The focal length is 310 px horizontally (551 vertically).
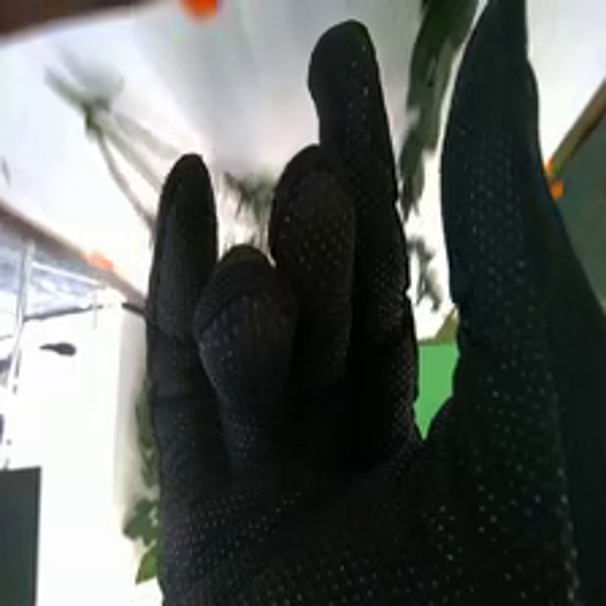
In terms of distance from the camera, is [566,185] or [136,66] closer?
[136,66]

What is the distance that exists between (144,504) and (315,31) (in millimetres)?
3214

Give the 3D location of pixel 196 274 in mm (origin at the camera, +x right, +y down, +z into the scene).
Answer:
(-32, -4, 88)

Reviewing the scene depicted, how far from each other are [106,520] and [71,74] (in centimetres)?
312.2

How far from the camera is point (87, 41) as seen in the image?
4.27 inches

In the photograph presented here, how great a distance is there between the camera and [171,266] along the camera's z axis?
8.6 cm

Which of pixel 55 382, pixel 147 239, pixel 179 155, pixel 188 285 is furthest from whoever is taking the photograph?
pixel 55 382

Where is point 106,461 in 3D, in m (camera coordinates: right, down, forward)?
(-1.698, 0.769, 2.586)

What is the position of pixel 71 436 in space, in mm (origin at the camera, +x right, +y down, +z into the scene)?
(-1894, 618, 2449)

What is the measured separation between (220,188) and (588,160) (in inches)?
8.05

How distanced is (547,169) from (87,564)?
3248mm

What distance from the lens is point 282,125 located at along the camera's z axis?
0.141 m

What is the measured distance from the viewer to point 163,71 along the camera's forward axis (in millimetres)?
118

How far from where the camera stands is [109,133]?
139 millimetres

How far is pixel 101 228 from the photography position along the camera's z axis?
7.69 inches

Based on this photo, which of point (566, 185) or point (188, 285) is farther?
point (566, 185)

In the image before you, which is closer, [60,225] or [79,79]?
[79,79]

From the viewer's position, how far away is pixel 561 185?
0.607ft

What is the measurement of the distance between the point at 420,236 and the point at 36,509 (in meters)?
0.810

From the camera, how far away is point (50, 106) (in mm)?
127

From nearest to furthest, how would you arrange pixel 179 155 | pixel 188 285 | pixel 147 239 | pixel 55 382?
pixel 188 285, pixel 179 155, pixel 147 239, pixel 55 382

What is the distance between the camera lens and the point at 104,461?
2.576 m

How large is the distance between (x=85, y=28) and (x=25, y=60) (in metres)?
0.029
